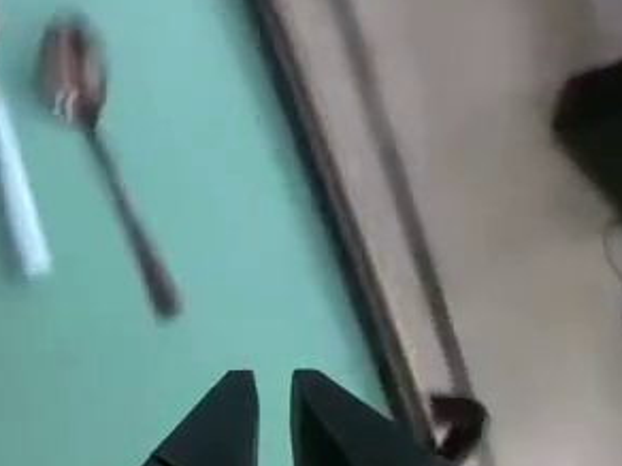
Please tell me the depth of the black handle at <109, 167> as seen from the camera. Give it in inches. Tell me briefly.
Along the camera's viewing axis, the black handle at <109, 167> is 15 in out.
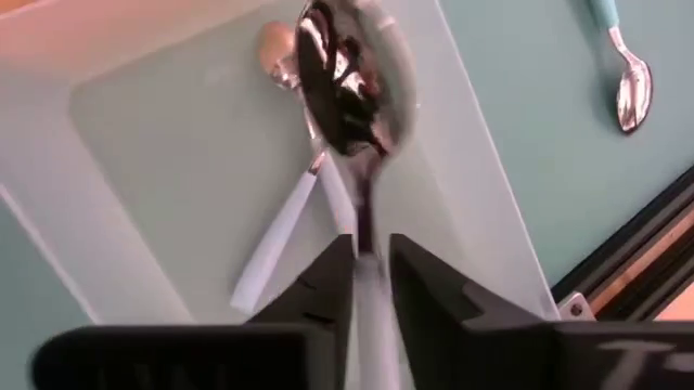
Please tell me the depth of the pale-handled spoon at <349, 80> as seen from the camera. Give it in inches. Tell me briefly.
Along the camera's viewing axis, the pale-handled spoon at <349, 80> is 4 in out.
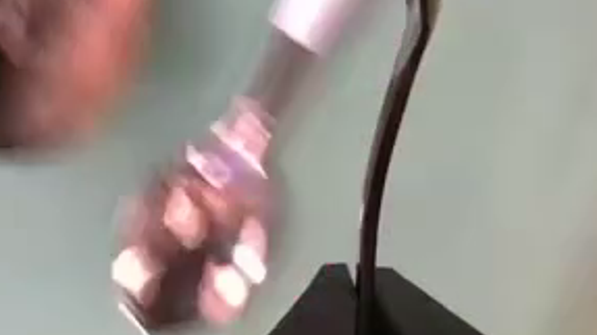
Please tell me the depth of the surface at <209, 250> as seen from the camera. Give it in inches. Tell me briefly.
Along the camera's viewing axis, the surface at <209, 250> is 6 in out.
